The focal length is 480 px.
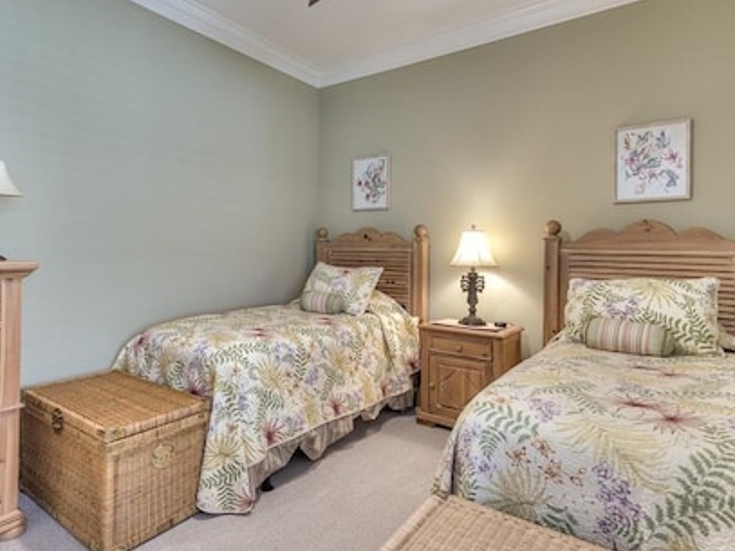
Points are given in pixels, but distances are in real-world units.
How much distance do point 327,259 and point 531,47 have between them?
7.25ft

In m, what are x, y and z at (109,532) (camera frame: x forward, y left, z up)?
(1.83, 1.01, -0.99)

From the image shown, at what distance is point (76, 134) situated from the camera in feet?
8.26

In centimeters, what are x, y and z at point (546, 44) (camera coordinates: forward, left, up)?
(331, -118, 156)

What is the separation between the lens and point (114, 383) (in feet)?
8.06

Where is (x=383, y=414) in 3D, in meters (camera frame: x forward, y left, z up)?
(3.60, -0.09, -1.00)

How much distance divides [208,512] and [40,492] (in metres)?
0.79

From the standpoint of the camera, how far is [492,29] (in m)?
3.45

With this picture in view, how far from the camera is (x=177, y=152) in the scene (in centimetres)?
309

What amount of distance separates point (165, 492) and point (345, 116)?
327 centimetres

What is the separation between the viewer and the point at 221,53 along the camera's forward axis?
11.0 ft

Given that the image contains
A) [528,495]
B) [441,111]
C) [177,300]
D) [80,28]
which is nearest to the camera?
[528,495]

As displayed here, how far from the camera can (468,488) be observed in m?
1.63

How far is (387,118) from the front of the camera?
3.99 m

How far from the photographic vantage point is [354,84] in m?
4.15

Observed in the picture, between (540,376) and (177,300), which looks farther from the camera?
(177,300)

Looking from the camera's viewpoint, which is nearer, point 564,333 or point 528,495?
point 528,495

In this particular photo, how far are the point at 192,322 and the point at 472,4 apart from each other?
9.04ft

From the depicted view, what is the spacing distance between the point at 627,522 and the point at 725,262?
6.55ft

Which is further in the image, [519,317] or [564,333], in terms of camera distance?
[519,317]

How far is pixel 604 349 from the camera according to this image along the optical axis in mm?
2490

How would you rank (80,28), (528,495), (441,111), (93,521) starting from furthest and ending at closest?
(441,111) → (80,28) → (93,521) → (528,495)

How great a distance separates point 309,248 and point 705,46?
3.04 meters
